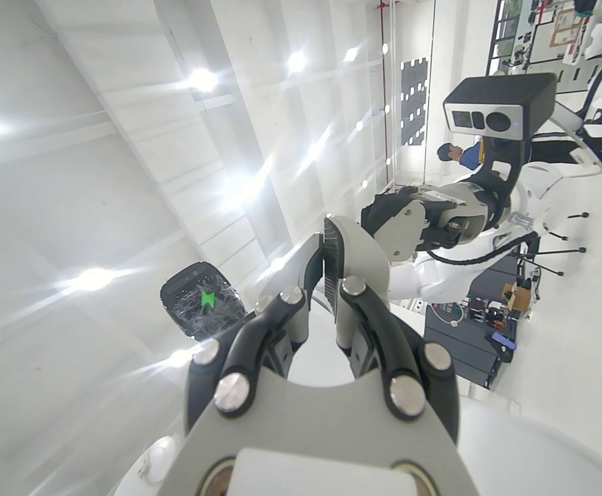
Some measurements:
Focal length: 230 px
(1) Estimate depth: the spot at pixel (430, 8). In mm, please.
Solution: 5117 mm
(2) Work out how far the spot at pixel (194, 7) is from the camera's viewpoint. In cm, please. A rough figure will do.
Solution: 387 cm
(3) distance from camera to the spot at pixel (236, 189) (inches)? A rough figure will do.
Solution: 197 in
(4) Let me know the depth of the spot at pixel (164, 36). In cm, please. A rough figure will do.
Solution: 357 cm
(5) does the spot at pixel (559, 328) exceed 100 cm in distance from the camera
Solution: yes
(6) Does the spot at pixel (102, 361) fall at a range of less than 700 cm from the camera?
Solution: yes
